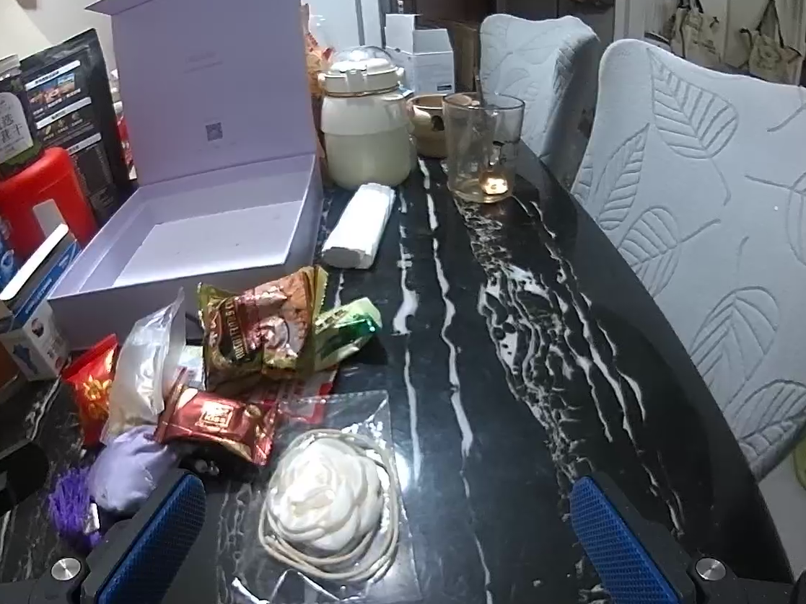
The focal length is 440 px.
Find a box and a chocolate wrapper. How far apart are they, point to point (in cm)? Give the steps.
Box: pixel (30, 336), depth ≈ 27.4 cm
Chocolate wrapper: pixel (255, 329), depth ≈ 25.7 cm
Difference across the image ≈ 21.1 cm
Depth difference = 27.4 − 25.7 = 1.7 cm
Distance = √(difference across the image² + depth difference²) = √(21.1² + 1.7²) = 21.2 cm
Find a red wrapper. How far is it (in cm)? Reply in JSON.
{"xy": [91, 375], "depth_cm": 24.9}
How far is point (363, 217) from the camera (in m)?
0.40
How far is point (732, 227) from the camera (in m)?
0.29
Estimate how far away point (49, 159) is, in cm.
31.4
